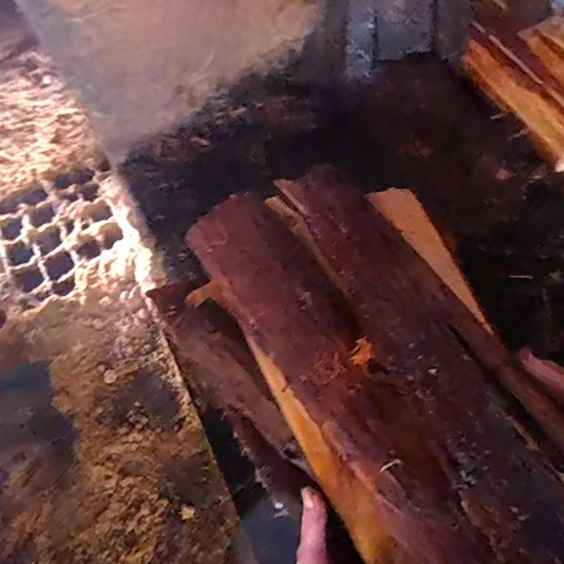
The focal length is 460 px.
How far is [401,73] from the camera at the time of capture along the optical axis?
701 mm

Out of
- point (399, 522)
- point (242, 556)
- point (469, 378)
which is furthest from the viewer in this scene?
point (242, 556)

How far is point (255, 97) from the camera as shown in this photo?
708mm

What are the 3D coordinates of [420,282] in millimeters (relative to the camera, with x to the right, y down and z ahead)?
(144, 1, 466)

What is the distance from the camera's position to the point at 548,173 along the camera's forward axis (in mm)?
593

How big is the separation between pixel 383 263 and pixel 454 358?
113 millimetres

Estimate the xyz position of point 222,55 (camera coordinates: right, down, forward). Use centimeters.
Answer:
(-8.0, -31.1, 64.7)

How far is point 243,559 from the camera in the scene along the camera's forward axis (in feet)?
3.776

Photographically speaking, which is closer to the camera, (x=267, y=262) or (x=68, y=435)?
(x=267, y=262)

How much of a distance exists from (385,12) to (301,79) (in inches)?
5.91

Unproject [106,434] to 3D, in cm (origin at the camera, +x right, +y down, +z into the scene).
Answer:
(-48.3, 42.5, 130.4)

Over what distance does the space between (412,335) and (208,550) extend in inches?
41.12

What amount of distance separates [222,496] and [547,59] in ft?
3.864

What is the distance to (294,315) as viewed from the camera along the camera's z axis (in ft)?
1.447

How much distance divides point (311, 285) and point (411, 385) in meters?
0.134

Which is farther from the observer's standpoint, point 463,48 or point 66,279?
point 66,279

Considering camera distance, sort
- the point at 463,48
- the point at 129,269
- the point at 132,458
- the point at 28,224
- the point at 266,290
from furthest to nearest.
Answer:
1. the point at 28,224
2. the point at 129,269
3. the point at 132,458
4. the point at 463,48
5. the point at 266,290

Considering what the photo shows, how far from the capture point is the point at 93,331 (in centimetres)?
146.9

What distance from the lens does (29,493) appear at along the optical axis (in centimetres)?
122.8

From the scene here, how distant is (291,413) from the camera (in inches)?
17.27

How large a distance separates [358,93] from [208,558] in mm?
1138

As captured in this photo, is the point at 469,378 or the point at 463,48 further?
the point at 463,48

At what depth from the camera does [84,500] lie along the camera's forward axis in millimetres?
1231
